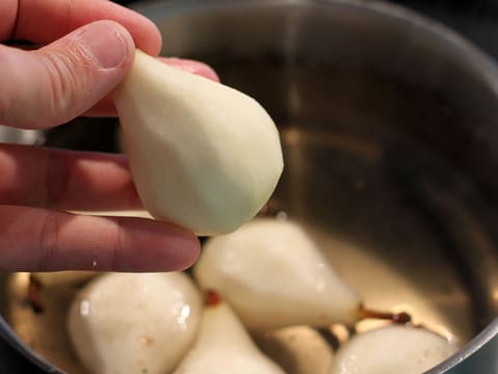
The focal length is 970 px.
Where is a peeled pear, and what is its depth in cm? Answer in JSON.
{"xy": [197, 147], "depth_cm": 30.0}
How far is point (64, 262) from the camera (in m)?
0.313
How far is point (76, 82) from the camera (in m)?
0.286
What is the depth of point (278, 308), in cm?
38.6
